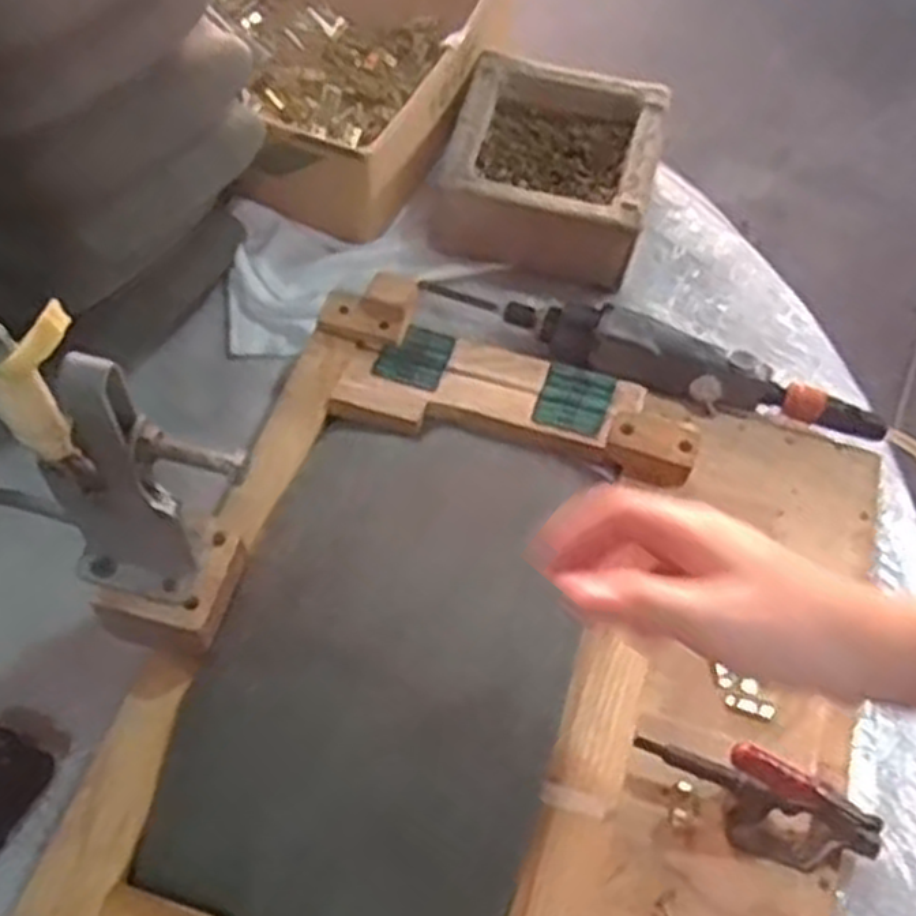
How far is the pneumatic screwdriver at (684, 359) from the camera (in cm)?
79.5
